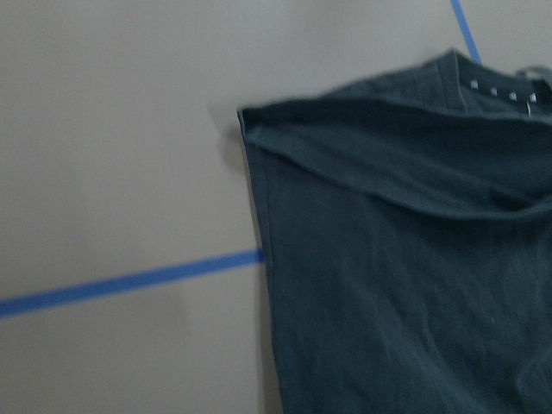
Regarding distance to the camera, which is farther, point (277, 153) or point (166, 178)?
point (277, 153)

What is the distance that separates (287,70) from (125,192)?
15.0cm

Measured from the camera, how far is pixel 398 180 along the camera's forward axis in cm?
30.0

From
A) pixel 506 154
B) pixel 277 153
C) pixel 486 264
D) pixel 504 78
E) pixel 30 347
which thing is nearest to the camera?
pixel 30 347

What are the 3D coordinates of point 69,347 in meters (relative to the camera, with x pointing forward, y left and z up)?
(0.226, 0.117, -0.078)

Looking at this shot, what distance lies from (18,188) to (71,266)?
57 millimetres

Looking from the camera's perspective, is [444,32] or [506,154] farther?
[444,32]

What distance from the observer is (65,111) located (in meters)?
0.255

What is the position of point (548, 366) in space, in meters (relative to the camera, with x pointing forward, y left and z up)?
(0.296, -0.203, -0.117)

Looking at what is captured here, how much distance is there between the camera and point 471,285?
29.9 cm

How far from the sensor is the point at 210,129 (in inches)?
10.95

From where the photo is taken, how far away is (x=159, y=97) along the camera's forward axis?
10.79 inches

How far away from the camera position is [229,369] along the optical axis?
246 millimetres

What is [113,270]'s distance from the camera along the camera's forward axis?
0.792 ft

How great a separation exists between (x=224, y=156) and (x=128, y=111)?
0.070 m

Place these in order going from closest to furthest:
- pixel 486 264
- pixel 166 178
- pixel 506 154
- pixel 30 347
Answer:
pixel 30 347 → pixel 166 178 → pixel 486 264 → pixel 506 154

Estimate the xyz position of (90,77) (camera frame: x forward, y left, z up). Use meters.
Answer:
(0.265, 0.123, 0.087)

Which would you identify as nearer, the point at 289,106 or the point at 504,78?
the point at 289,106

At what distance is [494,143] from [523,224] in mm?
69

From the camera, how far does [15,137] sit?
244 mm

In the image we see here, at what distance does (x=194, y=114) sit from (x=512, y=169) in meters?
0.261

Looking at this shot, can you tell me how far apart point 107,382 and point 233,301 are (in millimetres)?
84

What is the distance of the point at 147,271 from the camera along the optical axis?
0.808ft
